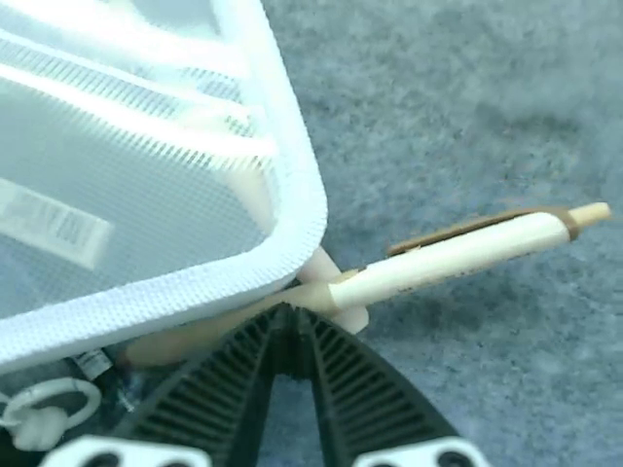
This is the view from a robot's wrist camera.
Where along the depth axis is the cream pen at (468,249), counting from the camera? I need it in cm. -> About 12.2 cm
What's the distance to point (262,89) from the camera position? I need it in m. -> About 0.144 m
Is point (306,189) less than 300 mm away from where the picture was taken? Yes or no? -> Yes
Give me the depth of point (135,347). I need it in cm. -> About 13.1 cm
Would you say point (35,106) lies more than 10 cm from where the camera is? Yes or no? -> Yes
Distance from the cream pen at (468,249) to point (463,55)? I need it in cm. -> About 7.4 cm
